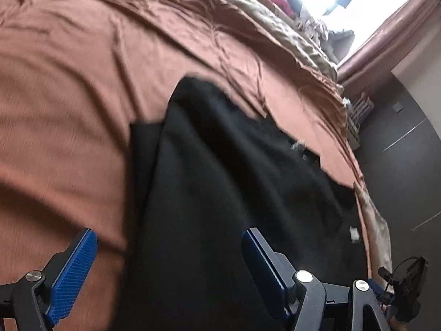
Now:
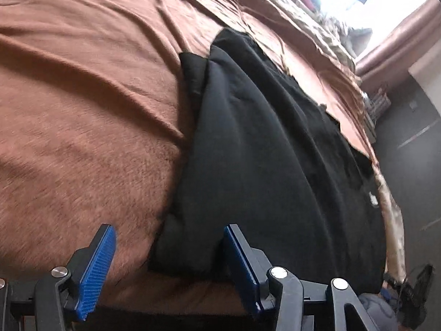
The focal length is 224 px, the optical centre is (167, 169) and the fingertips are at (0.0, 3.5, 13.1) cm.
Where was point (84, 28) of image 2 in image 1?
[21, 107]
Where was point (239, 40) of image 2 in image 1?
[200, 95]
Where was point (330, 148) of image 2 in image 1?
[303, 206]
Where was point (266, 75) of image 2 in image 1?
[231, 136]
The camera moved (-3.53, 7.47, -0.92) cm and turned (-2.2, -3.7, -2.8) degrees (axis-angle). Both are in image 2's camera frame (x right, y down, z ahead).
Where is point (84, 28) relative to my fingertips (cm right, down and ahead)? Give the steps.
Match in image 1: (21, 107)
Lens distortion: too large to triangulate
Depth by eye ~ 18.7 cm
Right of the camera ~ -8.6 cm
Down from the camera ~ -14.7 cm
From the fingertips = (right, down, depth) - fingertips = (-8.6, -14.7, 18.7) - (0.0, 3.5, 13.1) = (-8.6, -18.2, 5.6) cm
Would closing now pinch that exact spot? no
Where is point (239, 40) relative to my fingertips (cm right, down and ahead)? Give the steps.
Match in image 1: (200, 95)
Lens distortion: too large to triangulate
Depth by eye ~ 24.4 cm
Right of the camera ~ 9.4 cm
Down from the camera ~ -16.7 cm
From the fingertips = (right, down, depth) - fingertips = (9.4, -16.7, 24.4) - (0.0, 3.5, 13.1) = (9.4, -20.2, 11.3) cm
Would closing now pinch that exact spot? no
